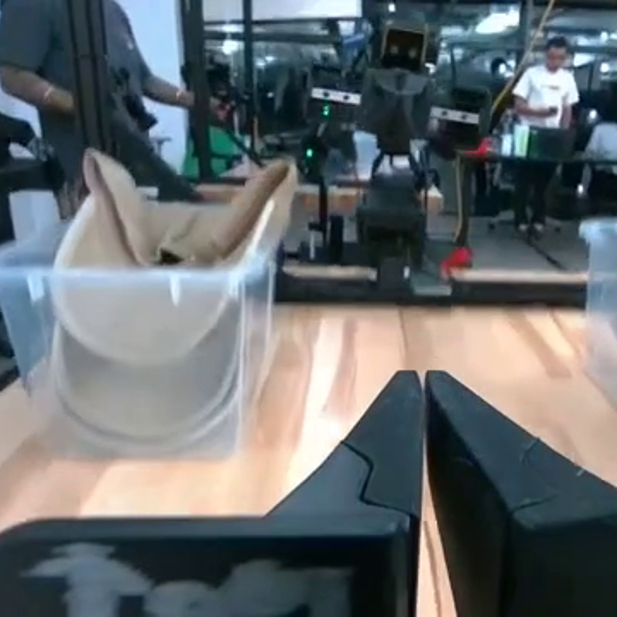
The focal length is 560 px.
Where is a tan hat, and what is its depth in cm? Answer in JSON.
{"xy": [170, 319], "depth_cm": 38.3}
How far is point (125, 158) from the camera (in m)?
0.680
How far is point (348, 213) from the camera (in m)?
1.718
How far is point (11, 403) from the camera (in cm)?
47.6
